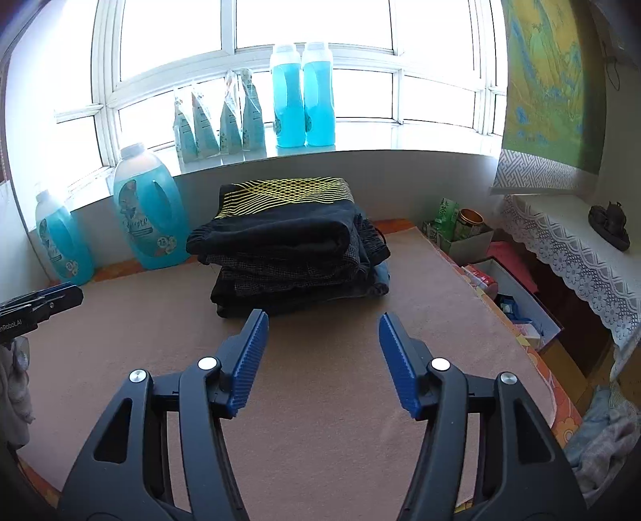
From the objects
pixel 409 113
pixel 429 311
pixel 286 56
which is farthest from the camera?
pixel 409 113

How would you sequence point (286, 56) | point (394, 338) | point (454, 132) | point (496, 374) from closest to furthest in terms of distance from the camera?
point (394, 338), point (496, 374), point (286, 56), point (454, 132)

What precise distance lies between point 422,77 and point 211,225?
4.481ft

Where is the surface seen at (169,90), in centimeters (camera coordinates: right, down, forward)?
(-72.0, -77.6, 81.7)

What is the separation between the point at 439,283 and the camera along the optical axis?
1.314 ft

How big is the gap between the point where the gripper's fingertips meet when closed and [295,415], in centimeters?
17.1

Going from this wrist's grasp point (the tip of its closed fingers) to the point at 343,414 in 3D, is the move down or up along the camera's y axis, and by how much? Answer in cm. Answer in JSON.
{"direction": "down", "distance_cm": 13.6}

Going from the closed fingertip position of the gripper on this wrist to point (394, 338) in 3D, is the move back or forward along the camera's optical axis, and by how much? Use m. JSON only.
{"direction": "back", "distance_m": 0.036}

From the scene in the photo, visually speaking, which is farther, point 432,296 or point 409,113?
point 409,113

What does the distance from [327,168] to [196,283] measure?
35.5 cm

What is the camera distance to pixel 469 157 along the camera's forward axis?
556 mm

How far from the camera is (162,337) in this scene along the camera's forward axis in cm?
30.9

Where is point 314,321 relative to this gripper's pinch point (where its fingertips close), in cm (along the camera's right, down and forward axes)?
(-1.0, 5.9, 21.5)

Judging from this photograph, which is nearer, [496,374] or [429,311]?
[496,374]

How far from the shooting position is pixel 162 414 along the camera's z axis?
0.060 m

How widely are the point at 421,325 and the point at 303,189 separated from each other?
0.294m

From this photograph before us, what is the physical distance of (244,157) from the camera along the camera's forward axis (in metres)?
0.501

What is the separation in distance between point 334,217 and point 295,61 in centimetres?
45.1

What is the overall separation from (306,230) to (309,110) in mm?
390

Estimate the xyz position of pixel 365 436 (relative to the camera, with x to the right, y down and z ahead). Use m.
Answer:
(0.046, 0.188, 0.201)

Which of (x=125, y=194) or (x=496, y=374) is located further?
(x=125, y=194)

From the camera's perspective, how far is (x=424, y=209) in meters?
0.617

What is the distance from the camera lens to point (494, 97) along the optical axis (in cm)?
108.3

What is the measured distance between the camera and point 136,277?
43.0 cm

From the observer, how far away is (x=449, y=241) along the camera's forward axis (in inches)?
20.67

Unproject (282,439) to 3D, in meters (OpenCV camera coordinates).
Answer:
(-0.040, 0.191, 0.200)

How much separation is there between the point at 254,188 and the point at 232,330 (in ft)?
0.810
